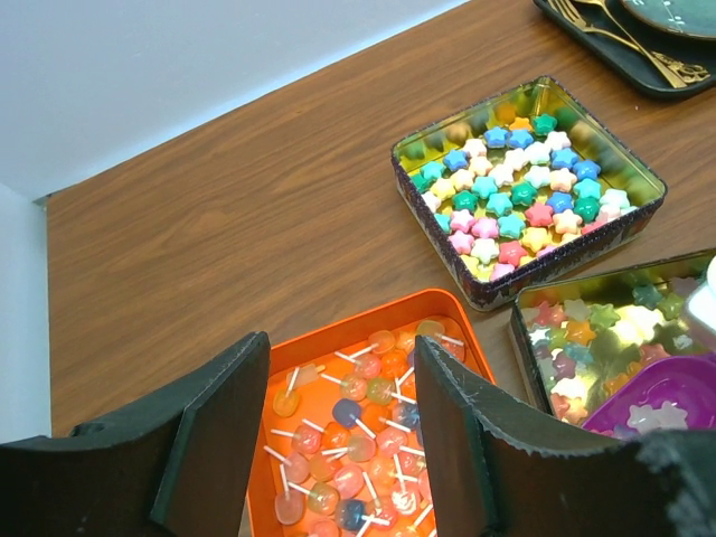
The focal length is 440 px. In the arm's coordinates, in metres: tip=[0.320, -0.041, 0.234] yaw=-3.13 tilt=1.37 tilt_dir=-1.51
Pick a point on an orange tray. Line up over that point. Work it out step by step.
Orange tray: at (347, 336)
Spot straight below the gripper: (416, 441)
Gap right in the image ≈ -0.048 m
Gap up in the image ≈ 0.080 m
Image right, in the arm's axes = (cos(yaw), sin(yaw)) = (cos(-3.13), sin(-3.13)) = (-1.000, -0.012)
Image up, in the arm's axes = (-sin(yaw), cos(yaw)) = (0.012, -1.000)
Move = gap right × image right + gap up × image up = -0.048 × (-1.000, -0.012) + 0.080 × (0.012, -1.000) = (0.049, -0.079) m
Goal = tip + move = (0.320, -0.041) + (0.049, -0.079) = (0.369, -0.120) m
Distance to move = √(0.049² + (-0.079)²) = 0.093 m
Lined up before moving (within 0.02 m)? 0.093 ≥ 0.02, so no
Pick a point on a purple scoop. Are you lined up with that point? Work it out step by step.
Purple scoop: at (682, 380)
Spot straight below the gripper: (416, 441)
Gap right in the image ≈ 0.179 m
Gap up in the image ≈ 0.025 m
Image right, in the arm's axes = (cos(yaw), sin(yaw)) = (cos(-3.13), sin(-3.13)) = (-1.000, -0.012)
Image up, in the arm's axes = (-sin(yaw), cos(yaw)) = (0.012, -1.000)
Move = gap right × image right + gap up × image up = 0.179 × (-1.000, -0.012) + 0.025 × (0.012, -1.000) = (-0.179, -0.027) m
Goal = tip + move = (0.320, -0.041) + (-0.179, -0.027) = (0.141, -0.068) m
Distance to move = √((-0.179)² + (-0.027)²) = 0.181 m
Lined up (within 0.02 m)? 0.181 ≥ 0.02, so no
